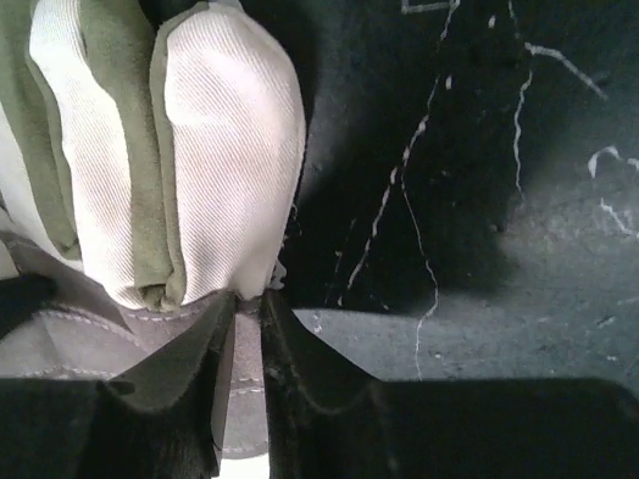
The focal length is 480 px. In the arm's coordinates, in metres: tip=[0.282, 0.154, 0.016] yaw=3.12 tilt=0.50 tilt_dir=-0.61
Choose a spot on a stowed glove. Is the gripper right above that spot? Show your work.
Stowed glove: pixel (105, 145)
Where the gripper would land: (248, 299)
Error right in the picture: about -0.033 m
Error up in the picture: about 0.051 m
Picture right, in the arm's axes = (cos(yaw), sin(yaw)) = (cos(3.12), sin(3.12)) = (-1.000, 0.022)
Picture up, in the arm's axes = (-sin(yaw), cos(yaw)) = (-0.022, -1.000)
Move = error right * picture right + error up * picture up = -0.033 * (-1.000, 0.022) + 0.051 * (-0.022, -1.000) = (0.032, -0.052) m
New position = tip + move = (0.282, 0.154) + (0.032, -0.052) = (0.314, 0.102) m
Length of the move = sqrt(0.032^2 + (-0.052)^2) = 0.061 m
Lined up (within 0.02 m)? 0.061 >= 0.02, so no
